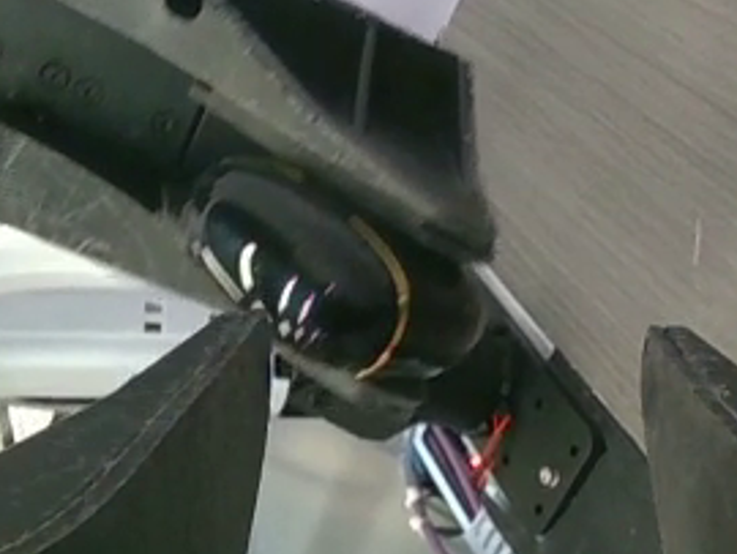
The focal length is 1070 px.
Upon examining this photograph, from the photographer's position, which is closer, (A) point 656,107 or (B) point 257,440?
(B) point 257,440

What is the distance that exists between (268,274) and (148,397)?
0.070 metres

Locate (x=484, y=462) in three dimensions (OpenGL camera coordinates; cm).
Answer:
(6.7, -10.5, -61.2)

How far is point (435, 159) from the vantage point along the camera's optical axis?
21.0cm

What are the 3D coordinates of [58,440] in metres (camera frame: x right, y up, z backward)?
(-0.028, -0.015, -0.101)

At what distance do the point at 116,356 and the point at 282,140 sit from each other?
342mm

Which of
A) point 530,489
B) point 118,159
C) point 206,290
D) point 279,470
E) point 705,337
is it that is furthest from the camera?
point 279,470

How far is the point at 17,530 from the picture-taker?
78 millimetres

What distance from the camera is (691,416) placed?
0.111m

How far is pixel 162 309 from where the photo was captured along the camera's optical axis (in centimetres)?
52.2

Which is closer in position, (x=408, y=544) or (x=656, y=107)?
(x=656, y=107)

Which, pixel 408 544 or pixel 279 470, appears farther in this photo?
pixel 279 470

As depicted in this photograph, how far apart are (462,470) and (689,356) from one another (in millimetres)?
538

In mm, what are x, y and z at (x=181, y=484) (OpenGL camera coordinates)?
(-18, -20, -107)

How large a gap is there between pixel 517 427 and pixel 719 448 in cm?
51.0

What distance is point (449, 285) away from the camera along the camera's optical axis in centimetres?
18.3

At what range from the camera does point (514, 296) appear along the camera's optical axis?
641 millimetres

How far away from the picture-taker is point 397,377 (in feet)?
0.605

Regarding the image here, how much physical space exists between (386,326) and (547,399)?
0.420 m

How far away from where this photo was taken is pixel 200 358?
12.6cm

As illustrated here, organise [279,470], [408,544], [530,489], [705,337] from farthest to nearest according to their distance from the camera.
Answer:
1. [279,470]
2. [408,544]
3. [530,489]
4. [705,337]

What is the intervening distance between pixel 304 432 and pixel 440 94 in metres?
0.621

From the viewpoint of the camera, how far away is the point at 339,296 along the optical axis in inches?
6.89
